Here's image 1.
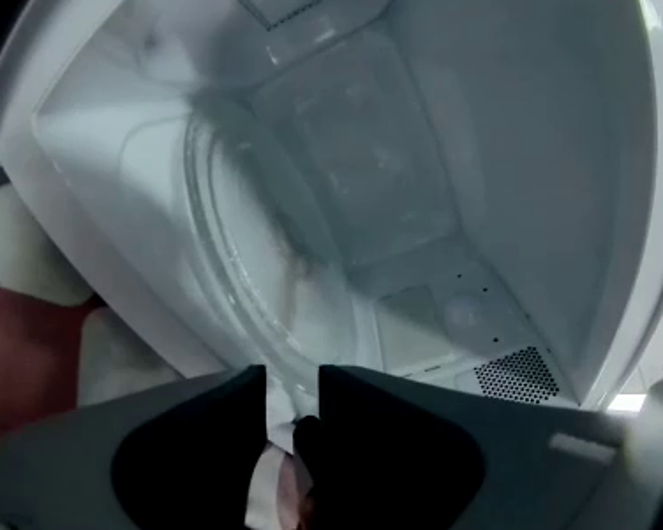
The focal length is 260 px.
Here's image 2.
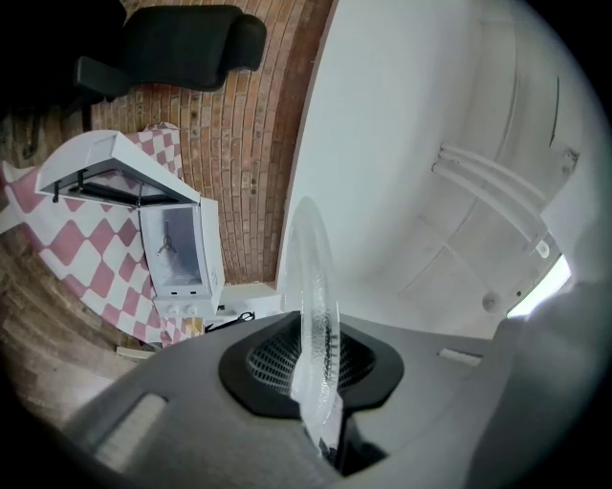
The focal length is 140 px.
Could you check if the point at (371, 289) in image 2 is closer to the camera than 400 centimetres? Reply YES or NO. YES
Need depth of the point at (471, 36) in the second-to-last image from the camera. I'd estimate 14.3 centimetres.
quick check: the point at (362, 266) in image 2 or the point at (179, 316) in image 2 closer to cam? The point at (179, 316) in image 2.
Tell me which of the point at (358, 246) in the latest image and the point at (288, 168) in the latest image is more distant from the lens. the point at (358, 246) in the latest image
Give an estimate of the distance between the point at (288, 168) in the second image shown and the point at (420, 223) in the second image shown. Roughly 176.0 centimetres in a straight line.
